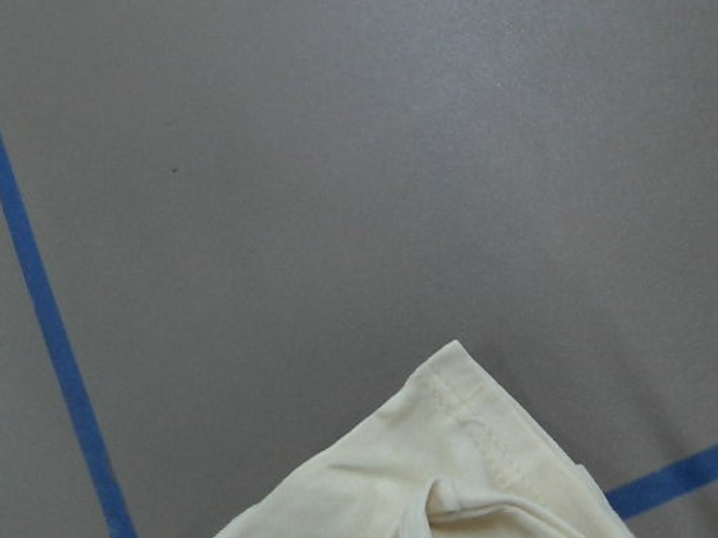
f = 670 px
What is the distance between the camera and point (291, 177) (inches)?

About 10.5 in.

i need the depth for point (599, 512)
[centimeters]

I'd say 20.9 cm.

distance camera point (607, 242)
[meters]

That's 0.237 m.

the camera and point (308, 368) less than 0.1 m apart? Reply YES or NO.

NO

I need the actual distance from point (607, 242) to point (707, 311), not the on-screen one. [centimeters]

It's about 3.9 cm.

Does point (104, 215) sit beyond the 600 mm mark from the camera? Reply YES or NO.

NO

